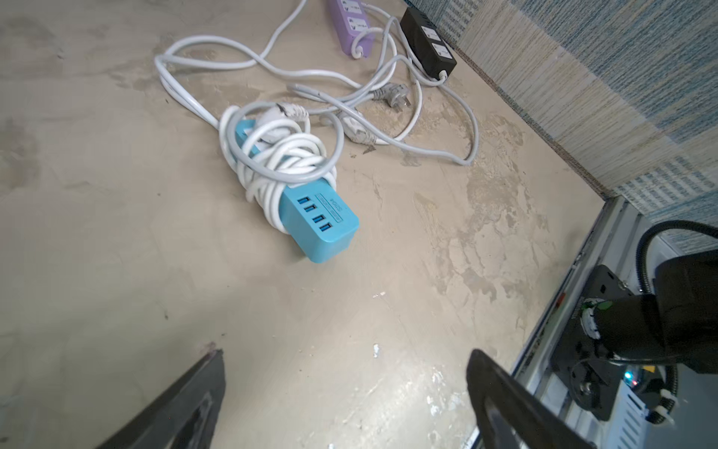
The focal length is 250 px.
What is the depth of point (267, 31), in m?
0.394
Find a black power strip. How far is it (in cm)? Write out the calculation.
Pixel: (430, 47)
Edge pixels: (412, 50), (438, 34)
Span in pixels = sqrt((438 - 412)^2 + (50 - 34)^2) = 31 px
Physical span ≈ 5.5 cm
Depth = focal length * physical span / span in pixels = 250 * 5.5 / 31 = 44.4 cm
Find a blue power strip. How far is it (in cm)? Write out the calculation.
Pixel: (320, 222)
Edge pixels: (292, 236), (341, 198)
Span in pixels = sqrt((341 - 292)^2 + (236 - 198)^2) = 62 px
Physical span ≈ 5.5 cm
Depth = focal length * physical span / span in pixels = 250 * 5.5 / 62 = 22.2 cm
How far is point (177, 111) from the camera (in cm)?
29.2
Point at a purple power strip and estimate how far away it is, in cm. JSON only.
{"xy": [350, 19], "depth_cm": 41.8}
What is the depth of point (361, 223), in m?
0.297
